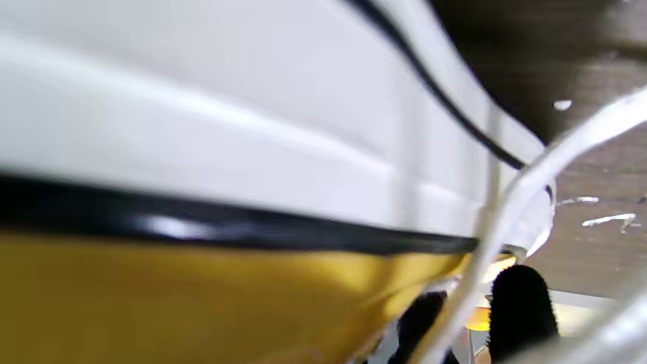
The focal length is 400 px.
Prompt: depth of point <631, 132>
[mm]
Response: 117

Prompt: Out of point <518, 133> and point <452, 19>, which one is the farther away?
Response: point <518, 133>

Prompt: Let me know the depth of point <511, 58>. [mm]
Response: 95

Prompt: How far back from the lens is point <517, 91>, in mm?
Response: 107

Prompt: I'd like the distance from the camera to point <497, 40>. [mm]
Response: 91

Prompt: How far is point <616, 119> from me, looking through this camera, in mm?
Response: 111

